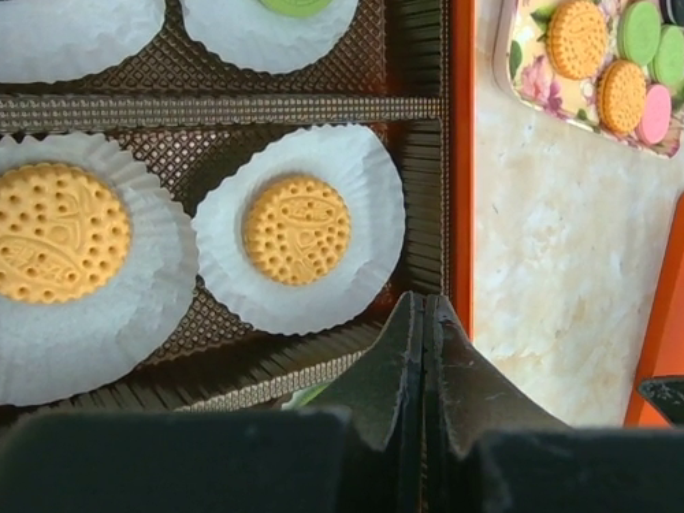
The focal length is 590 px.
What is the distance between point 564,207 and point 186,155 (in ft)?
0.833

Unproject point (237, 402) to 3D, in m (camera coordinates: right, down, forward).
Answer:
(-0.038, 0.054, 0.228)

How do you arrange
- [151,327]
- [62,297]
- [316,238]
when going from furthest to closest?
[316,238]
[151,327]
[62,297]

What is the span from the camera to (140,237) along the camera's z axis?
229mm

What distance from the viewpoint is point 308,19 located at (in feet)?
0.831

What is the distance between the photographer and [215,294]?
247mm

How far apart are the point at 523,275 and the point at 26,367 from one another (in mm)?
271

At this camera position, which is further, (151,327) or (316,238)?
(316,238)

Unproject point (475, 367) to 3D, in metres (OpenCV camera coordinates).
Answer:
(0.022, 0.018, 0.096)

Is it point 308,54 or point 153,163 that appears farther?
point 308,54

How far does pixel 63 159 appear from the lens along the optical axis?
210 millimetres

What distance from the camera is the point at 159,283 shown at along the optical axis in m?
0.238

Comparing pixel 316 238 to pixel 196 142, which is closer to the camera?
pixel 196 142

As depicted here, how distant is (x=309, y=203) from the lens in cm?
26.1

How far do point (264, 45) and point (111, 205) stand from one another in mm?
87

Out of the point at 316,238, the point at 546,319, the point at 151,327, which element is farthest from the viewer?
the point at 546,319

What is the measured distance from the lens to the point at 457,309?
0.272 metres

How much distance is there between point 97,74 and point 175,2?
40mm

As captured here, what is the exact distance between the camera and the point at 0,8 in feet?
0.659

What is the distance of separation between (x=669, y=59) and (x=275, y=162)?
1.067ft

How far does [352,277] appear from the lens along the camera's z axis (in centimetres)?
28.4

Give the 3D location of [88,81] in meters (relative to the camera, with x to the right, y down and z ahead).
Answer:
(-0.087, -0.061, 0.215)

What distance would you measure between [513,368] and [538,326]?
0.034m
